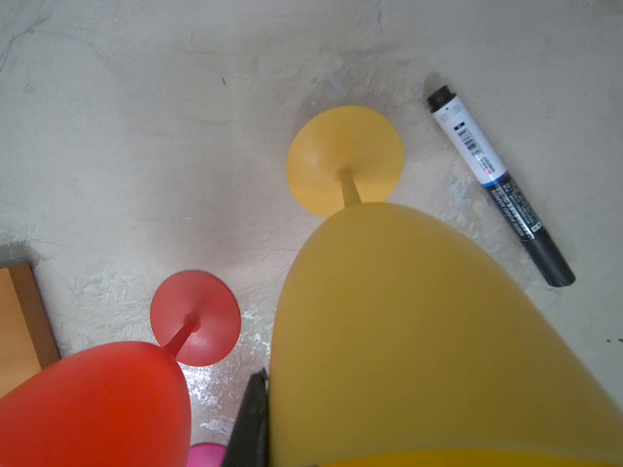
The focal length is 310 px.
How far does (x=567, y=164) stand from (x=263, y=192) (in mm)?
202

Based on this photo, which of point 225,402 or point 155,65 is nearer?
point 155,65

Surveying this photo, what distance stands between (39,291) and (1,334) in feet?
0.127

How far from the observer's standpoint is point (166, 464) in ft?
0.351

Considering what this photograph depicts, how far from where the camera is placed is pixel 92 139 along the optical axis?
0.692 ft

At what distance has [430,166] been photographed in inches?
8.78

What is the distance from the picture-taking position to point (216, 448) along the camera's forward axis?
25.6 centimetres

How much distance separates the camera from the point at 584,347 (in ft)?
0.818

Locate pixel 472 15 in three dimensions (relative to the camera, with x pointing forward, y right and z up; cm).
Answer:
(20.8, 10.1, 13.1)

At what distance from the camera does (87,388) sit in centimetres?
10.1

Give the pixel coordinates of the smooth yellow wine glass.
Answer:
[402, 329]

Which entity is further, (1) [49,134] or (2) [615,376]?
(2) [615,376]

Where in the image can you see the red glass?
(72, 413)

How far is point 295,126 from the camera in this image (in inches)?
8.47

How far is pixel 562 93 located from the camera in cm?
21.8

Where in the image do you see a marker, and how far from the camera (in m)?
(496, 183), 0.212 m

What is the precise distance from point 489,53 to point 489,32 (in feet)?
0.038

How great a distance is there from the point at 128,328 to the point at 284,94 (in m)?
0.214

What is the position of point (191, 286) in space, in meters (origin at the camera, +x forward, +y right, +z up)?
(0.233, -0.096, -0.040)
